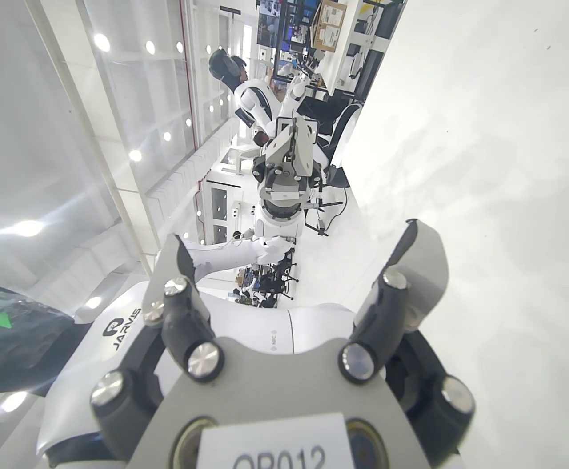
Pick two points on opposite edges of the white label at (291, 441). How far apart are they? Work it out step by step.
Actual span ≈ 3.4 cm
Opposite edges: (200, 441), (348, 441)
Span in pixels = 348 - 200 = 148 px
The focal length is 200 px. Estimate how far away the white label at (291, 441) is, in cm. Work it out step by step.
Depth = focal length × actual span / span in pixels = 200 × 3.4 / 148 = 4.6 cm
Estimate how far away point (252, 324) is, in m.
0.440
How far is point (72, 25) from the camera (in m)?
2.272
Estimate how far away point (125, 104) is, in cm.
344.9
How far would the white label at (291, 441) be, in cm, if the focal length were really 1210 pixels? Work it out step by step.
Depth = focal length × actual span / span in pixels = 1210 × 3.4 / 148 = 27.8 cm
